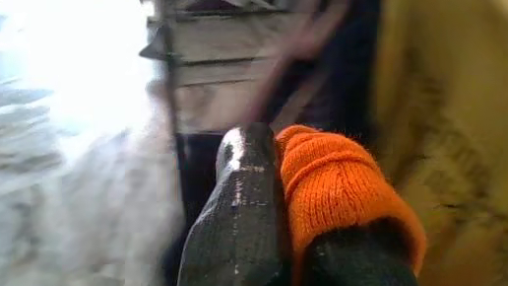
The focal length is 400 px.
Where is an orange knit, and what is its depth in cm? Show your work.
Pixel: (342, 192)
Edge pixels: (287, 213), (402, 201)
Span in pixels = √((402 − 287)² + (213 − 201)²) = 116 px
Real span ≈ 1.8 cm
Distance from the camera = focal length × real span ÷ span in pixels = 400 × 1.8 ÷ 116 = 6.2 cm
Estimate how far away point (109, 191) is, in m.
1.034
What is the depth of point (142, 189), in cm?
104.5
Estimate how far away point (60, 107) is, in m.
1.285
